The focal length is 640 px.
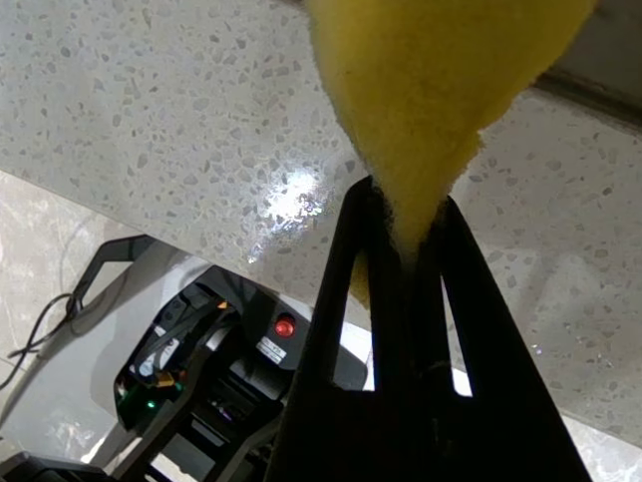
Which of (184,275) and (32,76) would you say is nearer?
(32,76)

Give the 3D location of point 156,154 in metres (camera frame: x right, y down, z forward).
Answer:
(-0.063, -0.033, 0.249)

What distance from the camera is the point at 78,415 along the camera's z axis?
3.479ft

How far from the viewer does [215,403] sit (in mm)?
983

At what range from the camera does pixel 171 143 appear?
246mm

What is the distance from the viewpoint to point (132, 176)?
0.830ft

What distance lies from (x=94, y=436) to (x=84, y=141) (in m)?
0.930

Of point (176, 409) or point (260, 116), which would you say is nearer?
point (260, 116)

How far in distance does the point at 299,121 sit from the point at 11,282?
129.3cm

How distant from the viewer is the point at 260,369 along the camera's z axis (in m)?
1.005

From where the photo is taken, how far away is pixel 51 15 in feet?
0.806

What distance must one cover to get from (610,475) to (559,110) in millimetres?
1142

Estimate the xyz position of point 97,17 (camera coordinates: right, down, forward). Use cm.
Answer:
(-8.4, -8.4, 24.1)

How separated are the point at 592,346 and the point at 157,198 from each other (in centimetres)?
17.1

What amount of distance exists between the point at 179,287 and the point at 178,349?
0.347 ft

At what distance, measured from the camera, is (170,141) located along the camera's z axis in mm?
246

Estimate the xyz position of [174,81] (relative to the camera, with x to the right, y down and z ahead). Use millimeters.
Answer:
(-54, -59, 240)

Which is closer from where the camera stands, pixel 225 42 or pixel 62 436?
pixel 225 42

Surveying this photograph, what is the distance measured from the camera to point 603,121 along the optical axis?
0.210 metres

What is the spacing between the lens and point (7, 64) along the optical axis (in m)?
0.255

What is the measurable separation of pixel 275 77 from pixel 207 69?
0.085 feet
